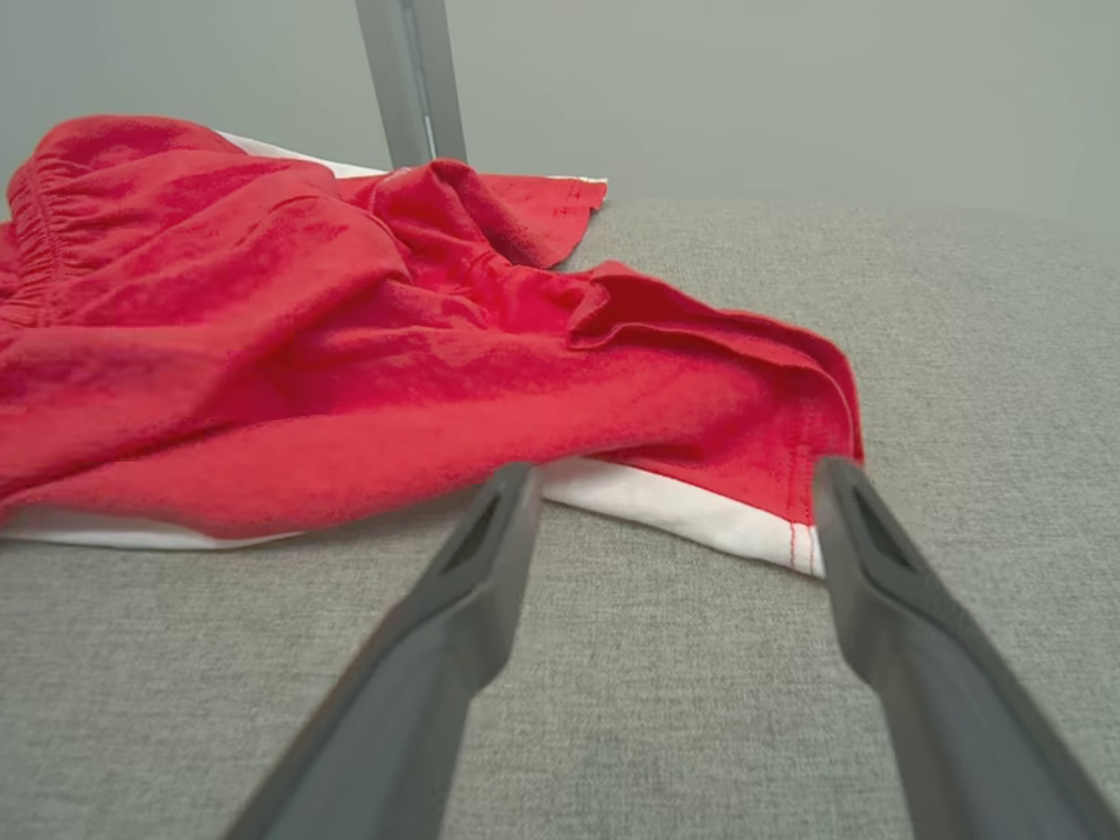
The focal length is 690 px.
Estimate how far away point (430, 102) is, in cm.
64.2
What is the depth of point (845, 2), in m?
0.58
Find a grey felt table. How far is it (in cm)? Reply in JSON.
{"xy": [1081, 484], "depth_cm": 21.9}
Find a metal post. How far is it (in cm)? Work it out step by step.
Pixel: (404, 38)
Opposite edges: (364, 49), (448, 38)
Apparent size = sqrt((448 - 364)^2 + (49 - 38)^2) = 85 px
Real size: about 7.5 cm
Distance from the camera = focal length * real size / apparent size = 690 * 7.5 / 85 = 60.9 cm
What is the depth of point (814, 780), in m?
0.15
